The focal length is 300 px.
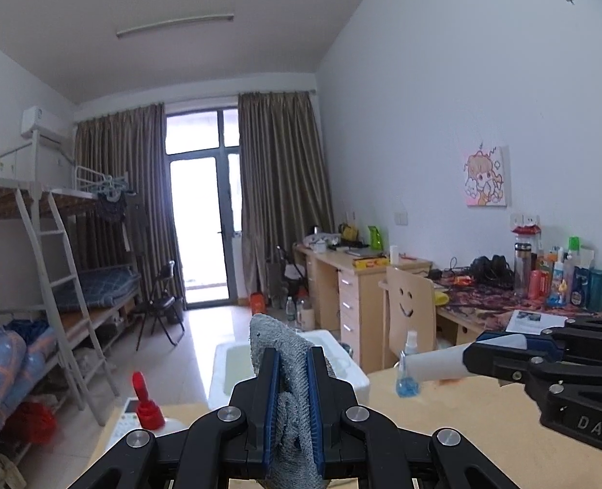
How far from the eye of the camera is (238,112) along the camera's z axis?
3472 mm

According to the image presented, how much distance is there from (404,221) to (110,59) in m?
3.41

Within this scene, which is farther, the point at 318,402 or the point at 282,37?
the point at 282,37

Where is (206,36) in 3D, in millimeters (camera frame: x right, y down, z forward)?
(-943, -2222, 2453)

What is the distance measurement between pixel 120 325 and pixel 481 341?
318.6 cm

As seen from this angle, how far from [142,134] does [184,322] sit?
239.3cm

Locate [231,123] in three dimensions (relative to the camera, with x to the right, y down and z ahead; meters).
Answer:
(-0.887, -1.608, 3.633)

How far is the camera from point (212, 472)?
0.05 meters

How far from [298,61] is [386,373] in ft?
12.52

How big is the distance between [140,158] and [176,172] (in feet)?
1.72

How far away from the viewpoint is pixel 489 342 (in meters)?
0.14

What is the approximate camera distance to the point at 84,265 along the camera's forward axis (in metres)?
3.10

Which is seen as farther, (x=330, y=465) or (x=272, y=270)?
(x=272, y=270)

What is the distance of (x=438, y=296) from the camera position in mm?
972

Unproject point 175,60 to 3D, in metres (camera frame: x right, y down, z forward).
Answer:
(-1.425, -2.206, 2.791)

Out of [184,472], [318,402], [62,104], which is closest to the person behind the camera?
[184,472]

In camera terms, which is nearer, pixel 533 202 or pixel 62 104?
pixel 533 202

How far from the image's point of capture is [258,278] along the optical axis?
3587 mm

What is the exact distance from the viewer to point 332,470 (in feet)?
0.18

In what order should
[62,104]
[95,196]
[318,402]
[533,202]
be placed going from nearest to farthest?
1. [318,402]
2. [533,202]
3. [95,196]
4. [62,104]

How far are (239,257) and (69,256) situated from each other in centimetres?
234.6

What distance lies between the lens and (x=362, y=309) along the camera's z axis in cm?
175.5

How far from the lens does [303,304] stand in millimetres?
2806
